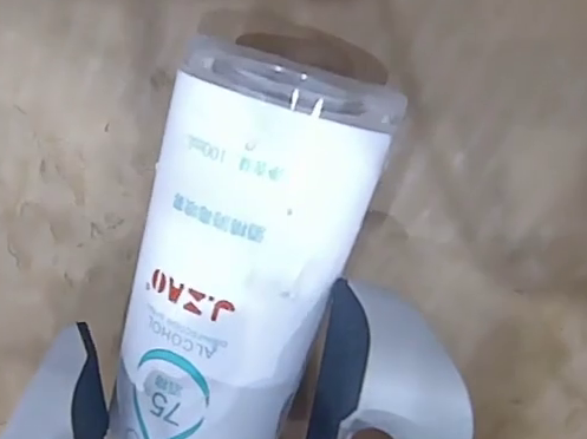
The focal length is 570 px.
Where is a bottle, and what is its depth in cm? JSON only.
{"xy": [273, 152], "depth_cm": 8.7}
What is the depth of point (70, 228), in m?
0.143
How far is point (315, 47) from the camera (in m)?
0.116
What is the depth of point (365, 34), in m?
0.114
